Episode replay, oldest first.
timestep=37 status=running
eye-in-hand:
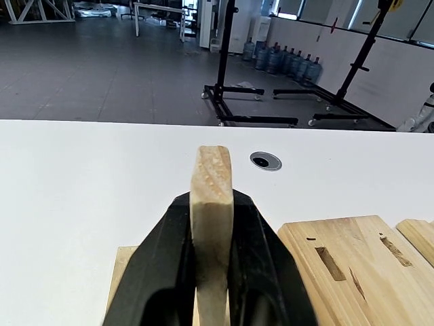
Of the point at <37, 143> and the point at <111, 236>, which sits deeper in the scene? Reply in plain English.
The point at <37, 143>, it's more distant.

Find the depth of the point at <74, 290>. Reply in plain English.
Somewhere near 18.0 cm.

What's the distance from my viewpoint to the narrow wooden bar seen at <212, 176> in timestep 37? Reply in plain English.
Estimated at 7.0 cm.

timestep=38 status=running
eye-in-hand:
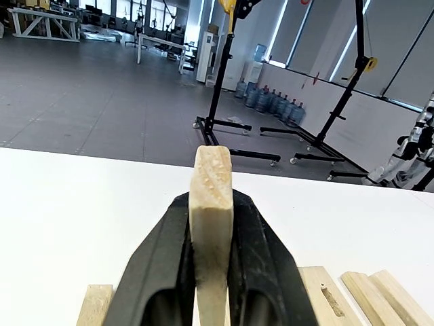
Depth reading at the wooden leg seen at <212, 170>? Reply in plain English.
It's 7.6 cm away.

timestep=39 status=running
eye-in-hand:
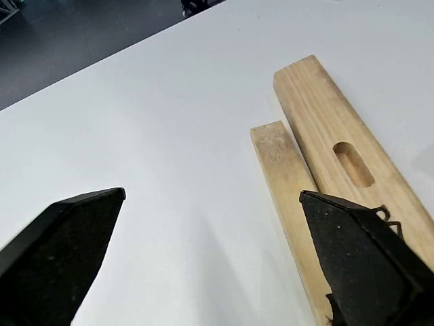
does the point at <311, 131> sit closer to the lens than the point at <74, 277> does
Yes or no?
no

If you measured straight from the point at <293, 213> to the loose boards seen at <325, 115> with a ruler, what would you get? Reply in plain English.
It comes to 7.3 cm.

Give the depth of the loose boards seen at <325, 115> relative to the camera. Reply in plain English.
14.0 cm.

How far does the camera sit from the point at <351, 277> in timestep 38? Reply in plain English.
Roughly 31.5 cm from the viewpoint.

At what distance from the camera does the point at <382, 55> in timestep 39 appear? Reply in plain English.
18.8 cm or so.

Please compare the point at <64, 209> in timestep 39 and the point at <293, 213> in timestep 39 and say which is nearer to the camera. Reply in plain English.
The point at <64, 209> in timestep 39, by the look of it.

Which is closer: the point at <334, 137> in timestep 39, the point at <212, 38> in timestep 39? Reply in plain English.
the point at <334, 137> in timestep 39

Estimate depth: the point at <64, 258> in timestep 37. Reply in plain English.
The depth is 19.9 cm.

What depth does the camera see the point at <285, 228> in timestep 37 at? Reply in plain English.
Close to 23.2 cm.

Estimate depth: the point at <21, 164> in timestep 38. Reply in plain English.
About 36.6 cm from the camera.

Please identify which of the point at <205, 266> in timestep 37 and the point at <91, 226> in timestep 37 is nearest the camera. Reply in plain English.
That would be the point at <205, 266> in timestep 37.

